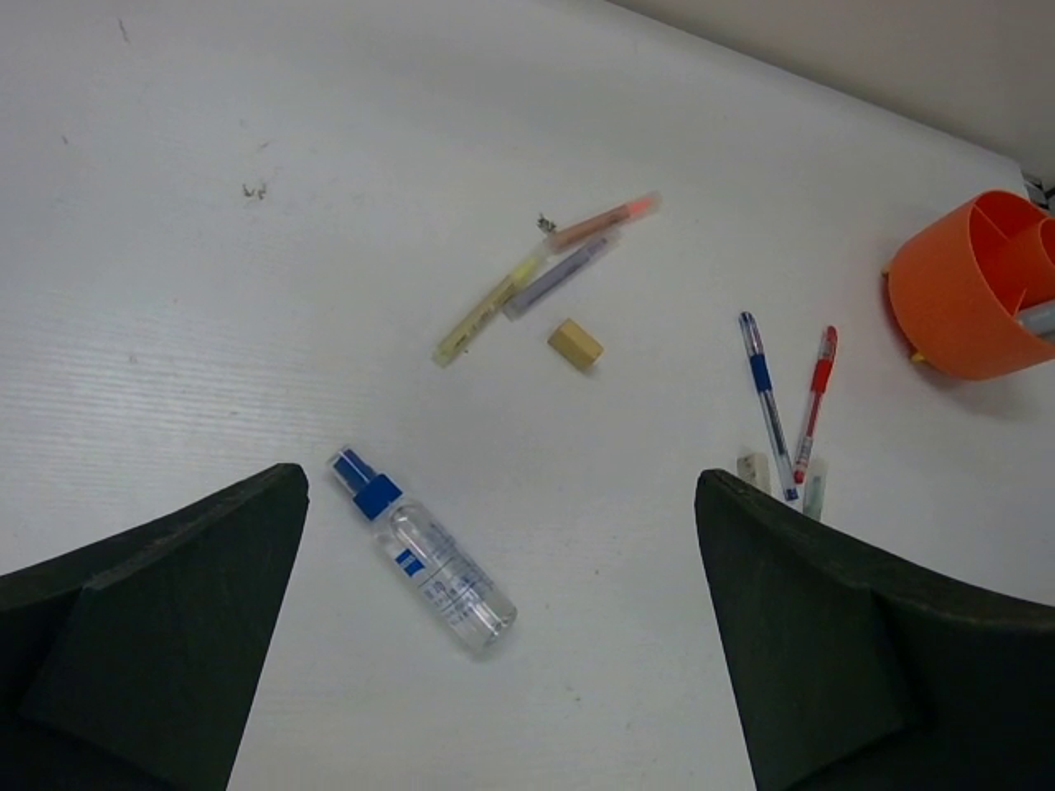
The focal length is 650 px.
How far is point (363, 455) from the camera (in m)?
0.368
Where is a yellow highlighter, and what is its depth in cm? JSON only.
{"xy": [518, 279], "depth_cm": 44.1}
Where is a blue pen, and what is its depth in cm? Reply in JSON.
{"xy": [755, 355], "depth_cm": 49.6}
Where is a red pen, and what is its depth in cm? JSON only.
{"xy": [826, 358], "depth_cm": 52.2}
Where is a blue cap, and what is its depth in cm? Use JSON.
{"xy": [375, 493], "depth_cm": 34.2}
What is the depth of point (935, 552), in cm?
50.4
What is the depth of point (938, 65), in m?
0.643
